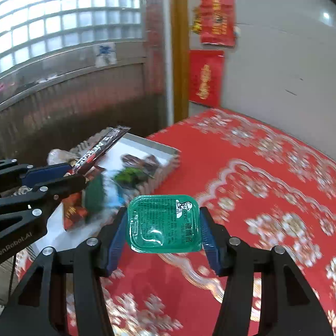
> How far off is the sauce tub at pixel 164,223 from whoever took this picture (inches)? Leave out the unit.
4.1
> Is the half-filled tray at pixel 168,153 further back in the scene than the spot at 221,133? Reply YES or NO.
NO.
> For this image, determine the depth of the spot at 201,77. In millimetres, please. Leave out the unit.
615
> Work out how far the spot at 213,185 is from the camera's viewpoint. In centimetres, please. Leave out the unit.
29.1
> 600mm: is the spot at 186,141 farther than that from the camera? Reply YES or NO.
NO.
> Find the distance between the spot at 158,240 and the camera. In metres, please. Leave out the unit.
0.098
